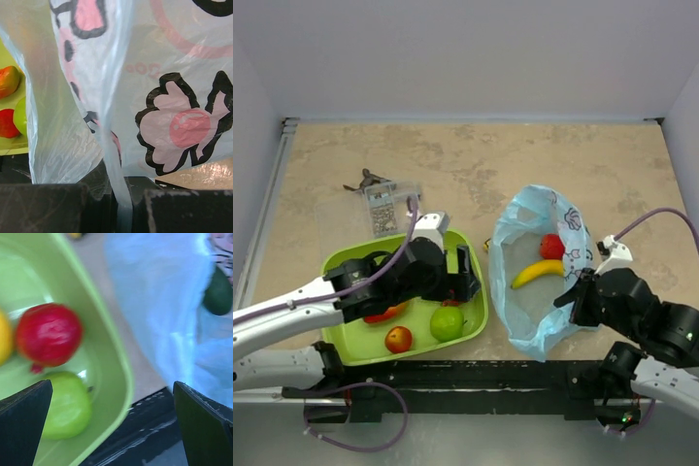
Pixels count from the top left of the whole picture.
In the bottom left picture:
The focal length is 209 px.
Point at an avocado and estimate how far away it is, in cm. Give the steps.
Pixel: (218, 296)
Edges: (212, 313), (227, 277)
Size in pixels = √((227 − 212)² + (313 − 277)²) = 39 px
True size ≈ 6.6 cm
Distance = focal length × true size / size in pixels = 209 × 6.6 / 39 = 35.4 cm
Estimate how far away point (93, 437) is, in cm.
24.3
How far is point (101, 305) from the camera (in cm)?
22.9
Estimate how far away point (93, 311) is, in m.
0.238
